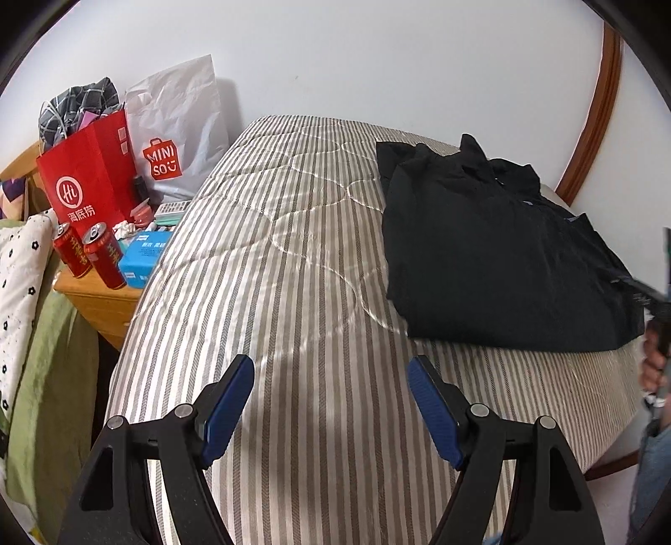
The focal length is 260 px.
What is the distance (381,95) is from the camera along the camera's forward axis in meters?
0.43

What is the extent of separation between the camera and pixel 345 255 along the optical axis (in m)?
0.21

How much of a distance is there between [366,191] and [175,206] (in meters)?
0.41

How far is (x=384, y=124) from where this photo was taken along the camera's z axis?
0.49 metres

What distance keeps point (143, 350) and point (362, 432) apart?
0.15m

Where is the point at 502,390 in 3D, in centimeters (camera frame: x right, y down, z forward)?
(12.6, 7.5, 14.9)

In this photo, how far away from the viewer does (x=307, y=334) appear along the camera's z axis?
0.531 feet

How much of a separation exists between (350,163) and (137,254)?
0.35 m

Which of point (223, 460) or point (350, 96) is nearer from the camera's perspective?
point (223, 460)

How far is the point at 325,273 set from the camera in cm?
19.7

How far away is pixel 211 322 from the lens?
0.16 metres

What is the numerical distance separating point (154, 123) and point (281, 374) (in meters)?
0.51

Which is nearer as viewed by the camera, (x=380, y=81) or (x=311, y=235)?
(x=311, y=235)

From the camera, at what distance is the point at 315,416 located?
130 millimetres

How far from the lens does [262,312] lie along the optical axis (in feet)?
0.55

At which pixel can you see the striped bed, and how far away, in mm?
(302,252), 209 mm

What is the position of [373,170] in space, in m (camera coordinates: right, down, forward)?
(0.057, -0.163, 0.326)

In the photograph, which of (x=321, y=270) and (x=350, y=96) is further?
(x=350, y=96)
